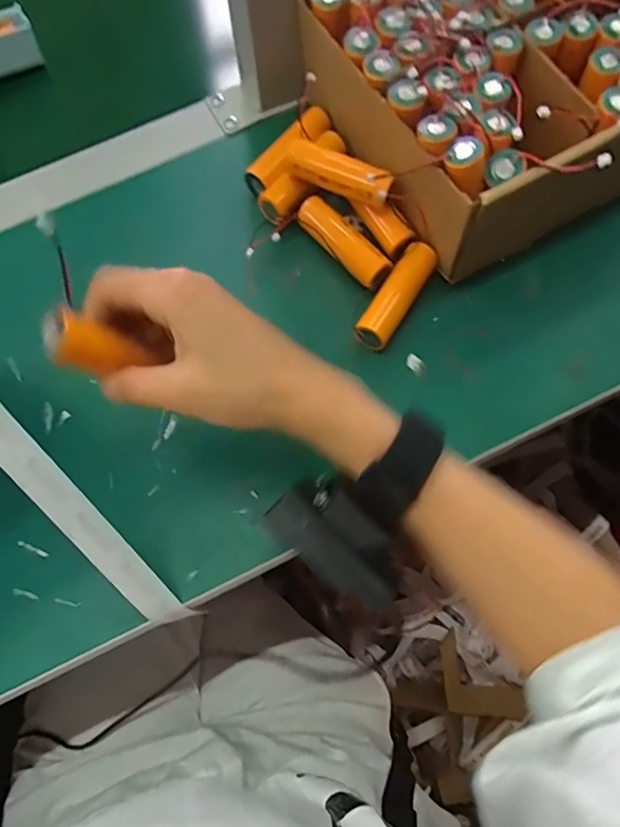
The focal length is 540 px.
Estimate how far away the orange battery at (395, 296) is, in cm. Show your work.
Edge pixels: (429, 246), (365, 345)
Actual size ≈ 7.4 cm
Size in pixels = sqrt((429 - 365)^2 + (345 - 246)^2) = 118 px
Depth = focal length * actual size / size in pixels = 540 * 7.4 / 118 = 33.9 cm
